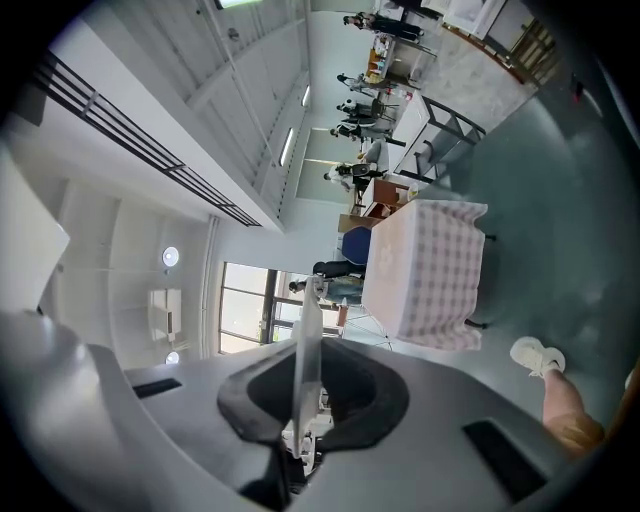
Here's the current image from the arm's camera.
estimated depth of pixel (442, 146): 0.84m
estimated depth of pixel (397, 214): 0.72m
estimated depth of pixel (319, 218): 4.45m
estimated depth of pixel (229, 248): 4.43m
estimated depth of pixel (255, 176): 2.59m
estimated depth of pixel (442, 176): 1.10m
